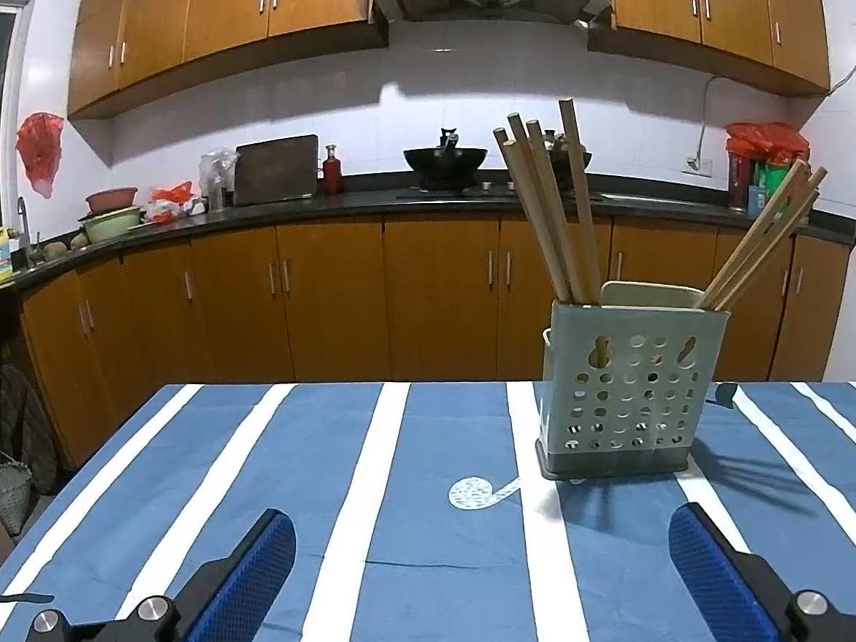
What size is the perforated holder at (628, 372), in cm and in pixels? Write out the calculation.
True size ≈ 15.6 cm
Opposite edges: (627, 475), (638, 283)
Apparent size = √((638 - 627)² + (475 - 283)²) = 192 px
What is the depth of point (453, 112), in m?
1.71
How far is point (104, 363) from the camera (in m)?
1.29
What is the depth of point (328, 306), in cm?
149.2
